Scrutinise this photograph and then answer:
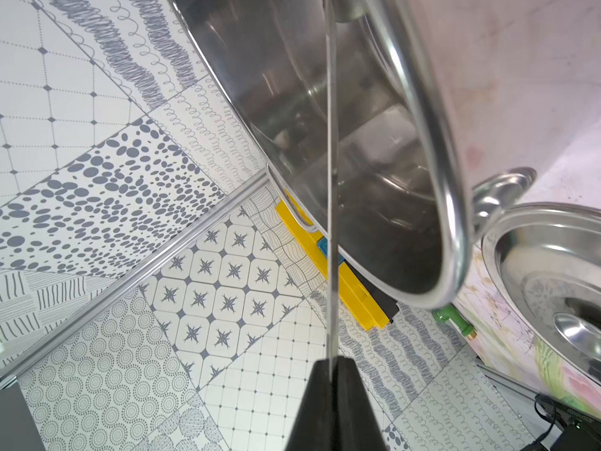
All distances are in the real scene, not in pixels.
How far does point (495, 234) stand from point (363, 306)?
318 millimetres

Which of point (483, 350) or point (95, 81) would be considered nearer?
point (95, 81)

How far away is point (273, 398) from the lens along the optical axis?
0.742 metres

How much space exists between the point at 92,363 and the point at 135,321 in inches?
5.09

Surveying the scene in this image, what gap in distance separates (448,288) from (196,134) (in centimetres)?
56.2

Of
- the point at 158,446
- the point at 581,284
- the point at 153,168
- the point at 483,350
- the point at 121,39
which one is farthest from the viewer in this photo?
the point at 158,446

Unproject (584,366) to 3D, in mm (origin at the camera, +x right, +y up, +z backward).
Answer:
(336, -156, -304)

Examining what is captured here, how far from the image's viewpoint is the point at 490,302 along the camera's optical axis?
44.3 cm

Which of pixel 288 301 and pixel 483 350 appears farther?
pixel 288 301

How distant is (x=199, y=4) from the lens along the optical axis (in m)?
0.224

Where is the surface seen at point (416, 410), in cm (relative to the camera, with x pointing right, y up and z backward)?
(29.9, -43.7, -70.6)

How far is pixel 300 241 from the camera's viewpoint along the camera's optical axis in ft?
2.149

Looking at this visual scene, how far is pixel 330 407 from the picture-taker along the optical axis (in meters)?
0.074

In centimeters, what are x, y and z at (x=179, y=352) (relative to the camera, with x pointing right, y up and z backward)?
(-30.6, -30.4, -78.7)

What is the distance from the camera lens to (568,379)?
0.381 metres

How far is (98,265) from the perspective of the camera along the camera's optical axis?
27.85 inches

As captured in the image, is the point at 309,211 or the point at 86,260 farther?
the point at 86,260

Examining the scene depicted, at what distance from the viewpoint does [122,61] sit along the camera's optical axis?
37.8 cm

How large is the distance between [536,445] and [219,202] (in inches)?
32.51

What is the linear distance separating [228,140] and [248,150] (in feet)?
0.275

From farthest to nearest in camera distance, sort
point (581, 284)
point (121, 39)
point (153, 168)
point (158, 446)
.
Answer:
point (158, 446) → point (153, 168) → point (121, 39) → point (581, 284)

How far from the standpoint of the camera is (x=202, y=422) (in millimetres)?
747

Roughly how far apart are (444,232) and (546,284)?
30.5 cm
